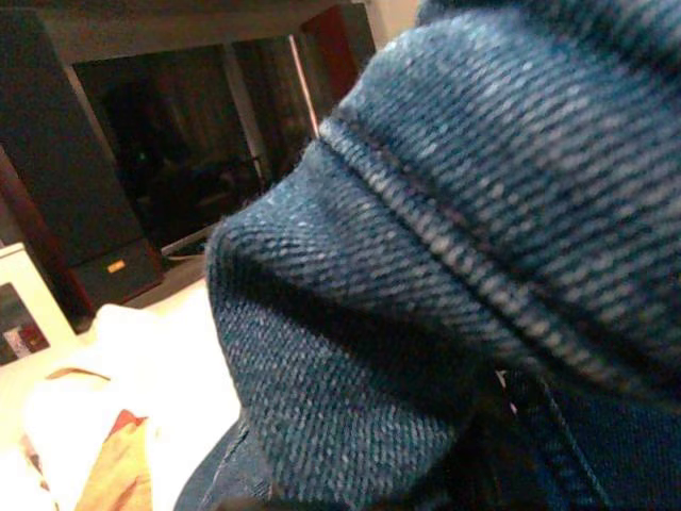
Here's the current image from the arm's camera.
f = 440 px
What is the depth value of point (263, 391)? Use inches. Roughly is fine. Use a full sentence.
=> From the lens, point (263, 391) is about 2 inches away.
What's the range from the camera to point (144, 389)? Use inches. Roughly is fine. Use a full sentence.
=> From the lens, point (144, 389) is about 16 inches away.
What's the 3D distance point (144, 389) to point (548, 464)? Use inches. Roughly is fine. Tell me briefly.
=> Straight-line distance, point (144, 389) to point (548, 464): 16 inches.
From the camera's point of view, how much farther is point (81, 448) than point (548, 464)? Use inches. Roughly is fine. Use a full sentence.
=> Measured from the camera, point (81, 448) sits behind point (548, 464) by 11 inches.
